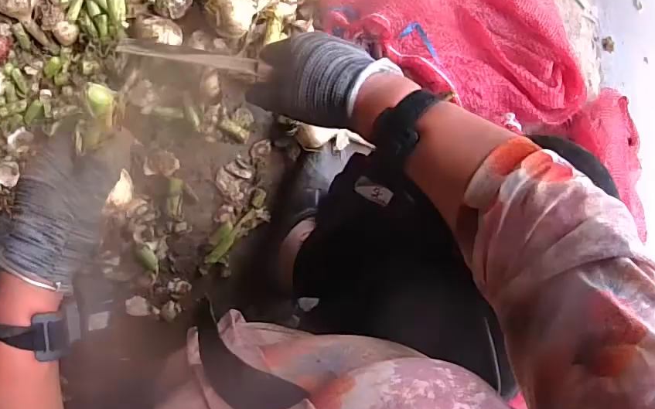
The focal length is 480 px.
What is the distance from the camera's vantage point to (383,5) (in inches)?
23.76

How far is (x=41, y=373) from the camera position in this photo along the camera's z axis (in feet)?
0.888

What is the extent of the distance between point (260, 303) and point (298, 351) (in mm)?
346

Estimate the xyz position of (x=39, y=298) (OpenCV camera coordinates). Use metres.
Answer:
(-0.194, 0.066, 0.279)

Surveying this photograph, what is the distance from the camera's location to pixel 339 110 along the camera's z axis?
379mm

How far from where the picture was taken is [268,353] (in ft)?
1.052

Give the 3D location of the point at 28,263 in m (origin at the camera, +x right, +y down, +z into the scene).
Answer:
(-0.199, 0.041, 0.274)

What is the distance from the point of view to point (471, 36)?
697 millimetres

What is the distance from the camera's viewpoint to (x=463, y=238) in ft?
1.080

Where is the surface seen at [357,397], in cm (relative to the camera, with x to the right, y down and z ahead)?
(2.1, 10.1, 24.0)

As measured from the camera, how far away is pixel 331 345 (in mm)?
334

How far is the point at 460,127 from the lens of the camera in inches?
12.88

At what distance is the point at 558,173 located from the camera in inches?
11.43
